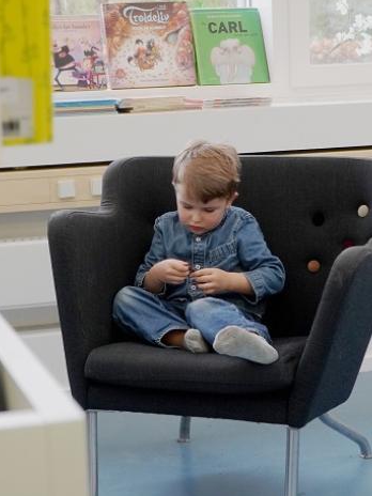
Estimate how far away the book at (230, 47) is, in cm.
380.5
